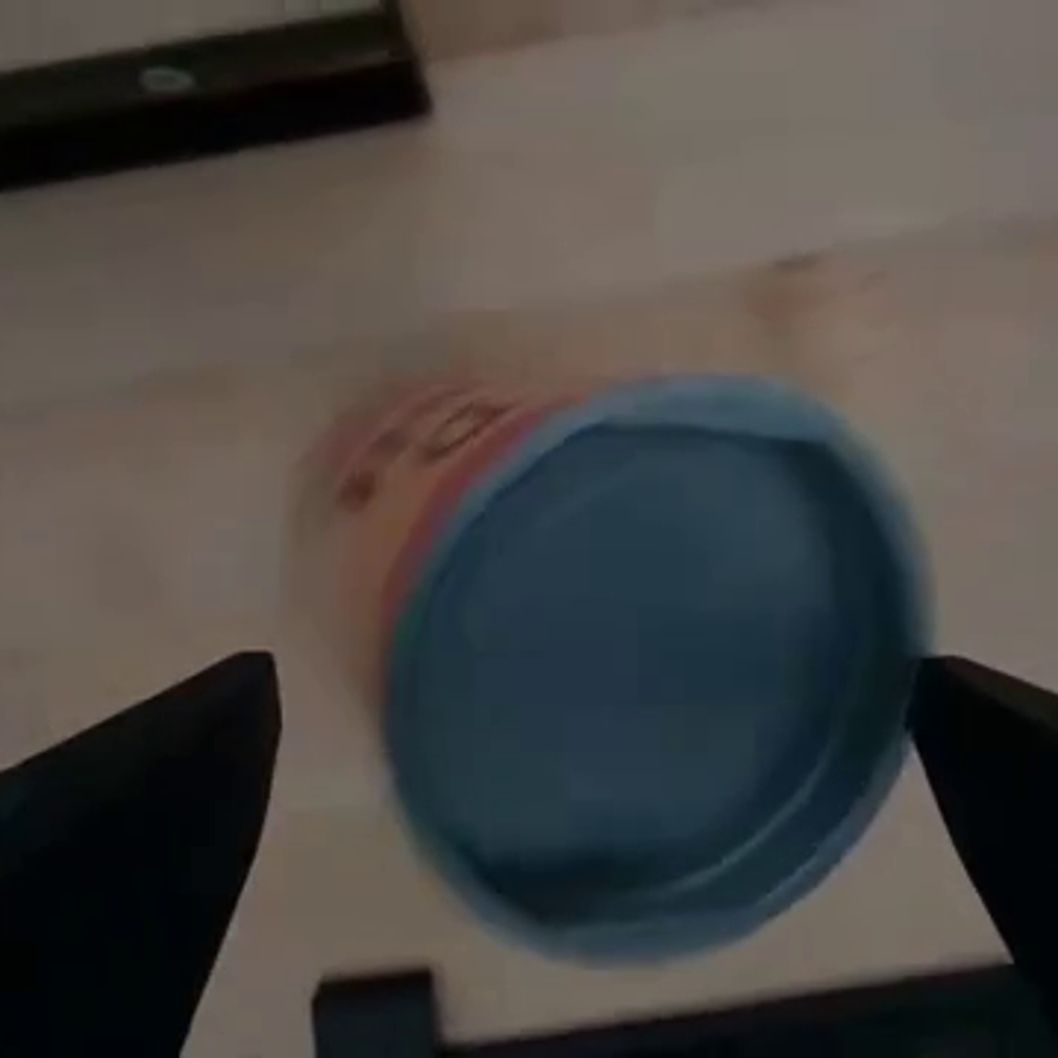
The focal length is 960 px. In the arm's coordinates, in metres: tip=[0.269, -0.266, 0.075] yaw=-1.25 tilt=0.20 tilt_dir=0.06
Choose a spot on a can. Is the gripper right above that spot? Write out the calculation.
Can: at (653, 662)
Where the gripper would land: (608, 691)
Offset right in the picture ≈ 0.005 m
Offset up in the picture ≈ 0.003 m
Picture right, in the arm's axes = (cos(yaw), sin(yaw)) = (cos(-1.25), sin(-1.25)) = (0.315, -0.949)
Picture up, in the arm's axes = (-sin(yaw), cos(yaw)) = (0.949, 0.315)
Move = offset right * picture right + offset up * picture up = 0.005 * (0.315, -0.949) + 0.003 * (0.949, 0.315) = (0.004, -0.004) m
Target = tip + move = (0.269, -0.266) + (0.004, -0.004) = (0.273, -0.270) m
Length of the move = sqrt(0.004^2 + (-0.004)^2) = 0.006 m
Lined up (within 0.02 m)? 0.006 < 0.02, so yes
